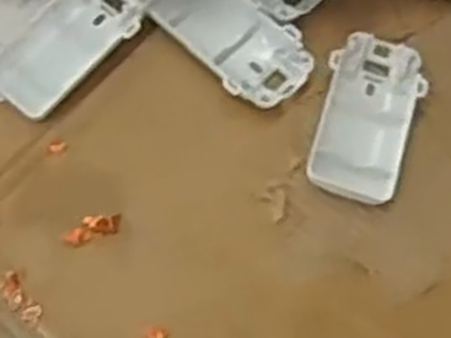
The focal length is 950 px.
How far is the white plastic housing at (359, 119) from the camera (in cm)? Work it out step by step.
Opposite edges: (389, 41), (340, 197)
Physical size ≈ 8.8 cm
Size in pixels = √((389 − 340)² + (197 − 41)²) = 164 px
Depth = focal length × physical size ÷ size in pixels = 950 × 8.8 ÷ 164 = 51.0 cm
